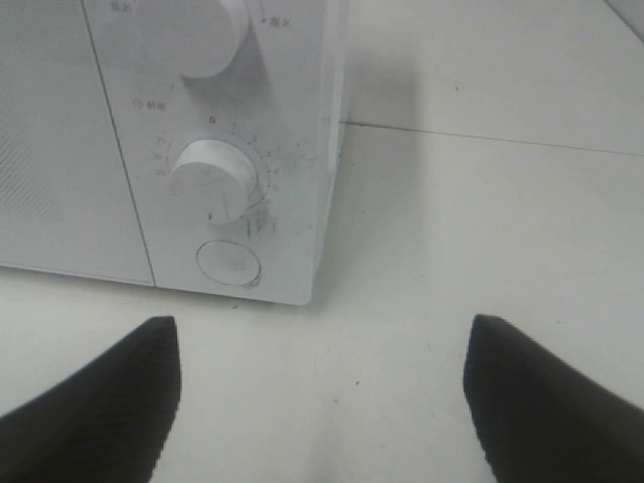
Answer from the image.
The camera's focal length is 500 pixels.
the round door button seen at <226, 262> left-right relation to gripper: Left.
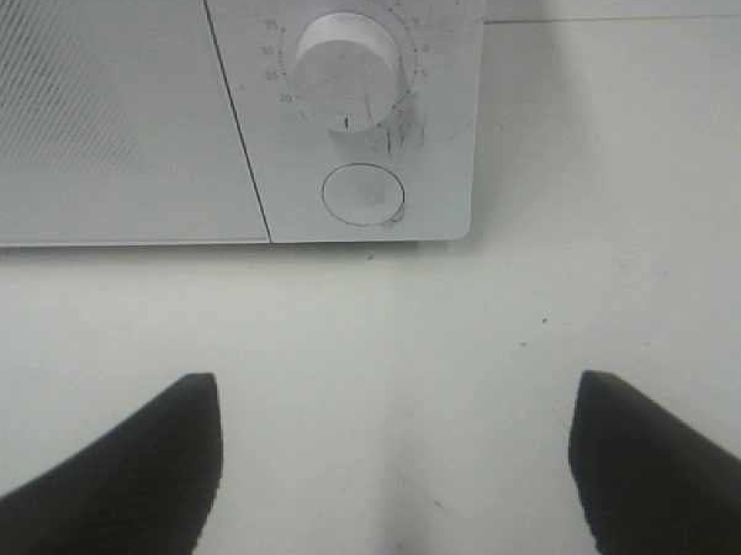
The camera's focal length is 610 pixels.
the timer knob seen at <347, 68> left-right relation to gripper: Left.
